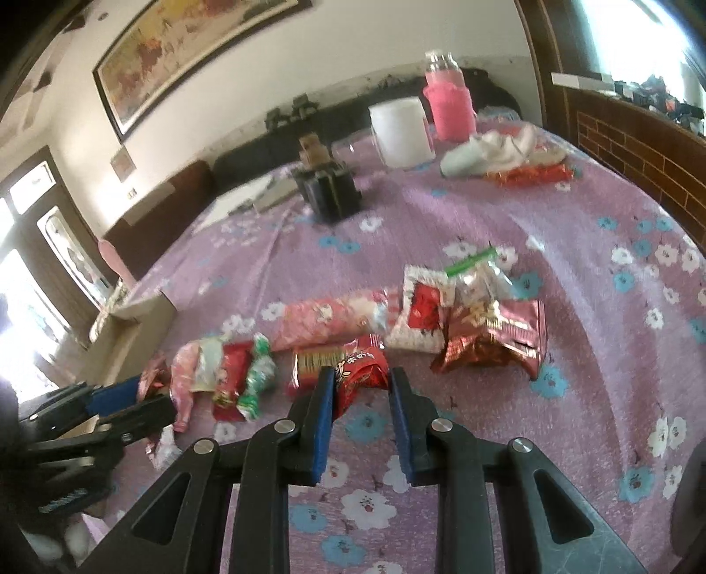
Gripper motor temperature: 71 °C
<question>Not the pixel distance, the real one: how far is the pink-sleeved bottle located at (x=450, y=104) from the crumpled maroon foil bag located at (x=492, y=338) (inches)? Reply in plain English.</question>
<answer>17.0 inches or so.</answer>
<question>How far back from the lens is the white tub located at (x=402, y=133) (inches)? Reply in plain English.</question>
<answer>Its depth is about 13.1 inches.</answer>
<question>What depth would a depth sensor at the camera report for the green-and-white candy located at (x=256, y=380) (inches)? Reply in plain English.</question>
<answer>6.4 inches.</answer>
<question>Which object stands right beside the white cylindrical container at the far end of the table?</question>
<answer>A bottle with a pink cover</answer>
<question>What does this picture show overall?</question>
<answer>A black gripper holds a small wrapped item over a table with a floral cloth, where several snack packets and sweets are laid out in a room with a framed picture on the wall.</answer>
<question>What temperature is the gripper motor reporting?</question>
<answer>The gripper motor is reporting 71 °C.</answer>
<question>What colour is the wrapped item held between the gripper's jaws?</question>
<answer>The item between the jaws is red.</answer>
